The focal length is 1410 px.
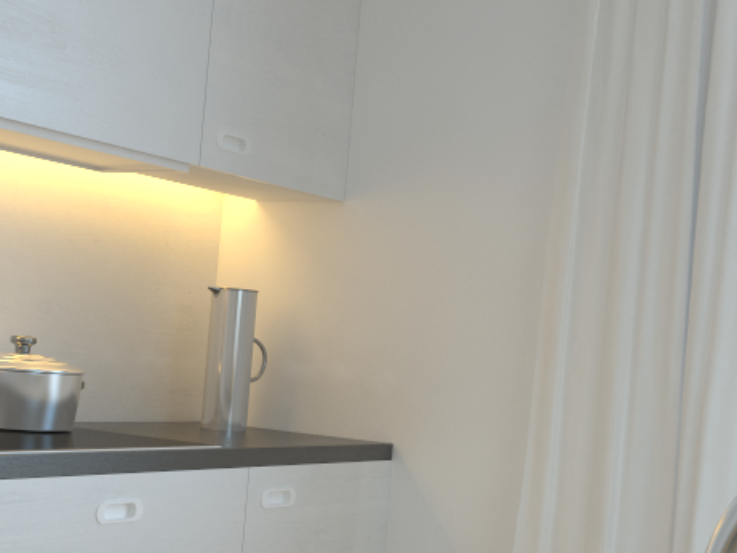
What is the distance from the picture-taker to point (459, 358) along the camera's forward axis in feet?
11.2

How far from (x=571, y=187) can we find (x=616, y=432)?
1.86 feet

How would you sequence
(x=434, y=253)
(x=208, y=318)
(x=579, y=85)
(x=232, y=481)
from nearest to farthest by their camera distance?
(x=232, y=481) → (x=579, y=85) → (x=434, y=253) → (x=208, y=318)

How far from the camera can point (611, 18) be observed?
323 centimetres

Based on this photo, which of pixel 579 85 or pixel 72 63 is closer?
pixel 72 63

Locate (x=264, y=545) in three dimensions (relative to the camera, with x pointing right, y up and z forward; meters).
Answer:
(-0.22, -0.58, 3.04)

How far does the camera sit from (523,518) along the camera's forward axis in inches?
127

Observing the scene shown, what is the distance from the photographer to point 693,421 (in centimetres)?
299

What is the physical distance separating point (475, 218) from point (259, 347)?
659mm

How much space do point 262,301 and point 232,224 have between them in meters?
0.23

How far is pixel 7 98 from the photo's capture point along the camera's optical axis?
104 inches

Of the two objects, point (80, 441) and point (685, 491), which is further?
point (685, 491)

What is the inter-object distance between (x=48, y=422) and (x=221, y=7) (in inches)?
39.1

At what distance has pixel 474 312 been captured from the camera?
3413mm

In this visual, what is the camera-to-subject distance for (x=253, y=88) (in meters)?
3.28

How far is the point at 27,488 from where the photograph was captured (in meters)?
2.43

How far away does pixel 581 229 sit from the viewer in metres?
3.23

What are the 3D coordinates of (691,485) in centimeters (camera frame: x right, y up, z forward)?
(68, -44, 298)

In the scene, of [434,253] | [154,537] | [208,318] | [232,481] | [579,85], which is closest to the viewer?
[154,537]

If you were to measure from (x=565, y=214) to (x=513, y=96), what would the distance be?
1.17 ft

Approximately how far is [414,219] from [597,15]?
2.21ft

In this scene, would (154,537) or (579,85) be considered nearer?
(154,537)

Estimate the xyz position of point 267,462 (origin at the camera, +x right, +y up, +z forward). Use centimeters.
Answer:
(-22, -40, 304)
